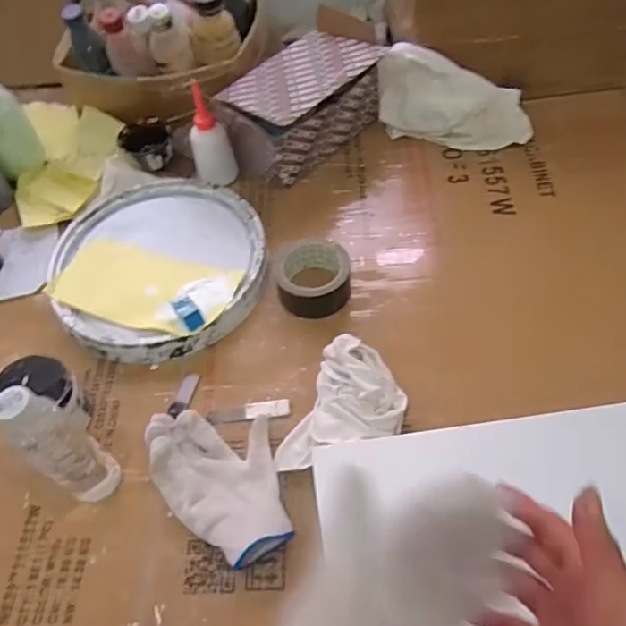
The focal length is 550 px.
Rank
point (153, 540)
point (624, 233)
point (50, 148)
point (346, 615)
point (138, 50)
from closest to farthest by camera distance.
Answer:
1. point (346, 615)
2. point (153, 540)
3. point (624, 233)
4. point (138, 50)
5. point (50, 148)

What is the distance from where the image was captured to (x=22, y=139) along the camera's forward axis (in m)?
0.85

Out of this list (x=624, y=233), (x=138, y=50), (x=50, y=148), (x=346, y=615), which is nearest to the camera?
(x=346, y=615)

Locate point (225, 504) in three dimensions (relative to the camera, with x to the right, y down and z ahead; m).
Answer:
(-0.088, 0.193, 0.555)

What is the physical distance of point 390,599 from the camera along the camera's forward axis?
0.28 m

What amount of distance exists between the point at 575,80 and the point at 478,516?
0.80 meters

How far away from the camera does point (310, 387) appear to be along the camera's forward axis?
2.094 feet

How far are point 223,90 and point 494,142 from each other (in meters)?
0.42

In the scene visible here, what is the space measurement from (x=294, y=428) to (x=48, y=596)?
29.1cm

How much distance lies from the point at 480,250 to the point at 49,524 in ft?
2.05

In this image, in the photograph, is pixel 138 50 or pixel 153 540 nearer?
pixel 153 540

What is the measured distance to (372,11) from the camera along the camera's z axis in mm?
1013

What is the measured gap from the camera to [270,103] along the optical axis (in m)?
0.77

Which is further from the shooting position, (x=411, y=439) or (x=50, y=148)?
(x=50, y=148)

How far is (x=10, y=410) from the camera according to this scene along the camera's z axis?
0.46 metres

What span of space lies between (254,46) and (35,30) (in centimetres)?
42.0

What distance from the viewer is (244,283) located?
71.1 centimetres

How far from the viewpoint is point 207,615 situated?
52.1cm

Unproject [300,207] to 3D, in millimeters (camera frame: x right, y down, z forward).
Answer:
(-18, -159, 828)

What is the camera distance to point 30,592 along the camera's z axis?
21.36 inches

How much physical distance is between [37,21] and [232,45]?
427 mm

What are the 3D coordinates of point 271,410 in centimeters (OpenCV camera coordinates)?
(-4.8, 11.3, 63.8)

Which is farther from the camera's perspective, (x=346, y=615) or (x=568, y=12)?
(x=568, y=12)
